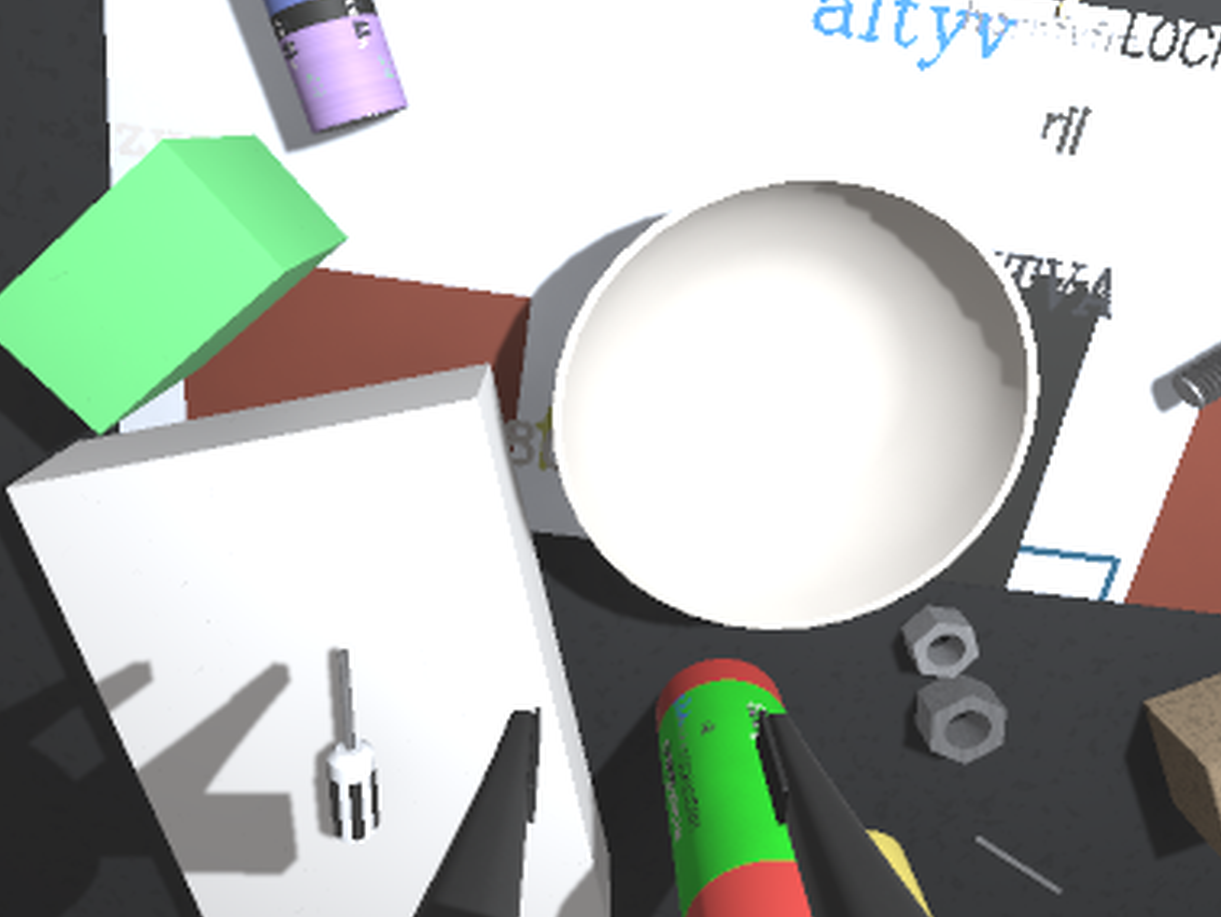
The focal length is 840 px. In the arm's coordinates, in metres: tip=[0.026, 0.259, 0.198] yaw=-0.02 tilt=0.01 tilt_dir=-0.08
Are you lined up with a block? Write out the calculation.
Block: at (163, 272)
Where the gripper would land: (605, 351)
Error right in the picture ≈ -0.130 m
Error up in the picture ≈ 0.033 m
Picture right, in the arm's axes = (cos(yaw), sin(yaw)) = (cos(-0.02), sin(-0.02)) = (1.000, -0.020)
Picture up, in the arm's axes = (-sin(yaw), cos(yaw)) = (0.020, 1.000)
Move = error right × picture right + error up × picture up = -0.130 × (1.000, -0.020) + 0.033 × (0.020, 1.000) = (-0.129, 0.036) m
Target = tip + move = (0.026, 0.259) + (-0.129, 0.036) = (-0.103, 0.295) m
Distance to move = √((-0.129)² + 0.036²) = 0.134 m
Lined up (within 0.02 m)? 0.134 ≥ 0.02, so no
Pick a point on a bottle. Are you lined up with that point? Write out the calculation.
Bottle: at (741, 873)
Where the gripper would land: (605, 351)
Error right in the picture ≈ 0.045 m
Error up in the picture ≈ -0.150 m
Picture right, in the arm's axes = (cos(yaw), sin(yaw)) = (cos(-0.02), sin(-0.02)) = (1.000, -0.020)
Picture up, in the arm's axes = (-sin(yaw), cos(yaw)) = (0.020, 1.000)
Move = error right × picture right + error up × picture up = 0.045 × (1.000, -0.020) + (-0.150) × (0.020, 1.000) = (0.042, -0.151) m
Target = tip + move = (0.026, 0.259) + (0.042, -0.151) = (0.068, 0.108) m
Distance to move = √(0.042² + (-0.151)²) = 0.157 m
Lined up (within 0.02 m)? 0.157 ≥ 0.02, so no
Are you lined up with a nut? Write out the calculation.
Nut: at (944, 653)
Where the gripper would land: (605, 351)
Error right in the picture ≈ 0.153 m
Error up in the picture ≈ -0.140 m
Picture right, in the arm's axes = (cos(yaw), sin(yaw)) = (cos(-0.02), sin(-0.02)) = (1.000, -0.020)
Picture up, in the arm's axes = (-sin(yaw), cos(yaw)) = (0.020, 1.000)
Move = error right × picture right + error up × picture up = 0.153 × (1.000, -0.020) + (-0.140) × (0.020, 1.000) = (0.150, -0.143) m
Target = tip + move = (0.026, 0.259) + (0.150, -0.143) = (0.176, 0.116) m
Distance to move = √(0.150² + (-0.143)²) = 0.207 m
Lined up (within 0.02 m)? 0.207 ≥ 0.02, so no
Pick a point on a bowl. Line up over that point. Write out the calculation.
Bowl: at (796, 398)
Where the gripper would land: (605, 351)
Error right in the picture ≈ 0.075 m
Error up in the picture ≈ -0.023 m
Picture right, in the arm's axes = (cos(yaw), sin(yaw)) = (cos(-0.02), sin(-0.02)) = (1.000, -0.020)
Picture up, in the arm's axes = (-sin(yaw), cos(yaw)) = (0.020, 1.000)
Move = error right × picture right + error up × picture up = 0.075 × (1.000, -0.020) + (-0.023) × (0.020, 1.000) = (0.075, -0.025) m
Target = tip + move = (0.026, 0.259) + (0.075, -0.025) = (0.101, 0.234) m
Distance to move = √(0.075² + (-0.025)²) = 0.079 m
Already lined up (within 0.02 m)? 0.079 ≥ 0.02, so no
